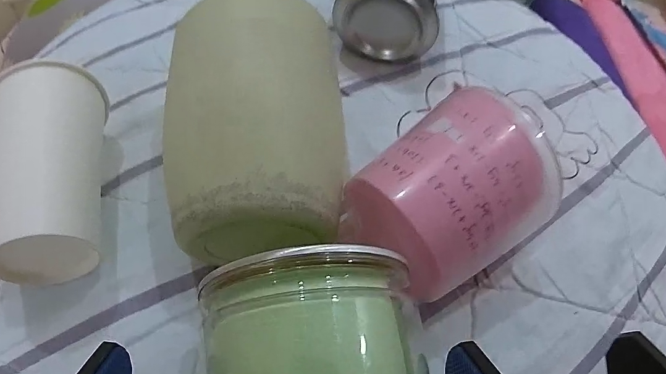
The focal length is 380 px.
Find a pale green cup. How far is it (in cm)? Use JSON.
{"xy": [251, 126], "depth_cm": 12.3}
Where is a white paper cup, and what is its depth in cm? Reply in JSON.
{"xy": [41, 170], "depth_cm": 13.0}
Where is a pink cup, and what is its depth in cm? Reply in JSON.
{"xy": [455, 188], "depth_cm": 11.6}
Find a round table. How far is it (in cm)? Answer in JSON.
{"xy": [542, 324], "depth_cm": 14.1}
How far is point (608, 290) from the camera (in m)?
0.144
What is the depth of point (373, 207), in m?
0.124
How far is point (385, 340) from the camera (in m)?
0.092
